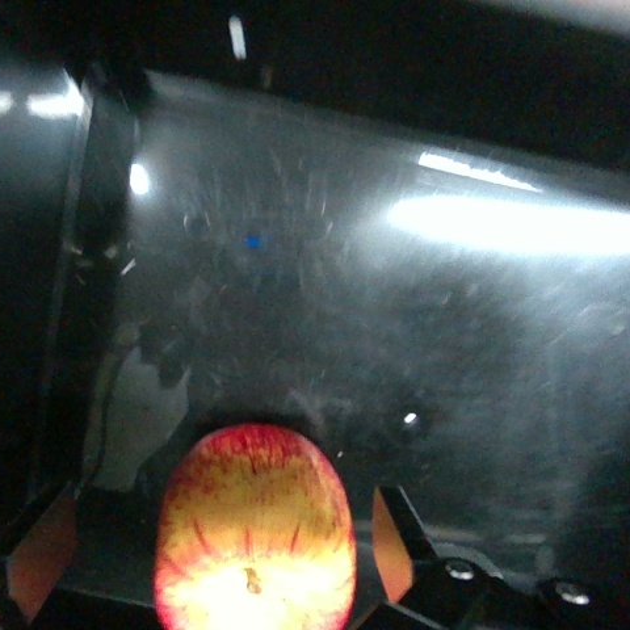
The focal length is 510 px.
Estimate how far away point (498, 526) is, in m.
0.210
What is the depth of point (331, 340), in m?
0.196
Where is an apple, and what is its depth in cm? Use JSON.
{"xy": [256, 550], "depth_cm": 14.5}
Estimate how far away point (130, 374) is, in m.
0.201
